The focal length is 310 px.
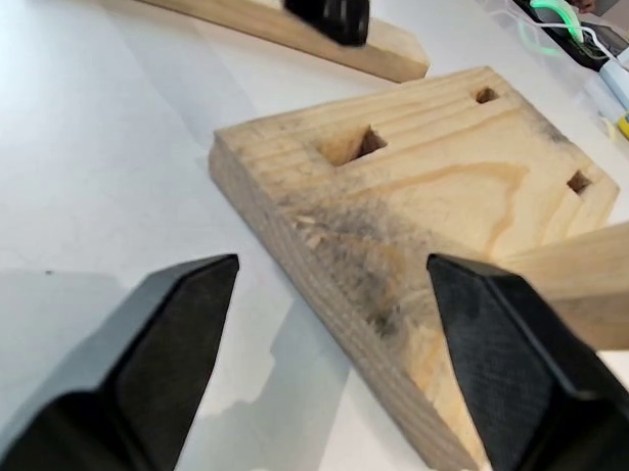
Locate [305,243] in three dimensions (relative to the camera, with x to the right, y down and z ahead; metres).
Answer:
(-0.003, 0.003, 0.112)

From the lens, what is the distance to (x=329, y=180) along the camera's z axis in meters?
0.130

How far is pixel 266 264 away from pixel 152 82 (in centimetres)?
11.2

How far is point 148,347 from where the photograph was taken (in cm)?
5.7

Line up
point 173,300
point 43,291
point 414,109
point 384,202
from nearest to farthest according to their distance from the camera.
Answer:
point 173,300
point 43,291
point 384,202
point 414,109

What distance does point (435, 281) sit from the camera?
9.2 centimetres

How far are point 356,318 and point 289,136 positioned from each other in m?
0.083

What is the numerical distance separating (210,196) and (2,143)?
2.99 inches

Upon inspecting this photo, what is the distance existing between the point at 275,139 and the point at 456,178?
0.294 feet

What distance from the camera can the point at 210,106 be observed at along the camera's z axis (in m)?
0.166

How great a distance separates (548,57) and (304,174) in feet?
1.884

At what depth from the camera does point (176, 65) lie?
0.572ft

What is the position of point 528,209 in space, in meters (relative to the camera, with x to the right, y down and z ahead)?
(0.111, -0.013, 0.160)

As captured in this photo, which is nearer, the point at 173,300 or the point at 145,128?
the point at 173,300

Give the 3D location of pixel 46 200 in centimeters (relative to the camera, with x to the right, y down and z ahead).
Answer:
(-9.5, -1.2, 11.3)

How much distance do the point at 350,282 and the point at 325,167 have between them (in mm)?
53

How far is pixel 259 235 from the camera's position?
132 millimetres

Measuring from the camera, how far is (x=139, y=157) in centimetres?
13.6

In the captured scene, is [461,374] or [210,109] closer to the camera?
[461,374]

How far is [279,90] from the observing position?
7.65 inches

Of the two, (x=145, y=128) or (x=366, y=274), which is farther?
(x=145, y=128)

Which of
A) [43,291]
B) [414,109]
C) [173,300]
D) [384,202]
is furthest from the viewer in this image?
[414,109]

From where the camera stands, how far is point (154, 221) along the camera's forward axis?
0.402 feet
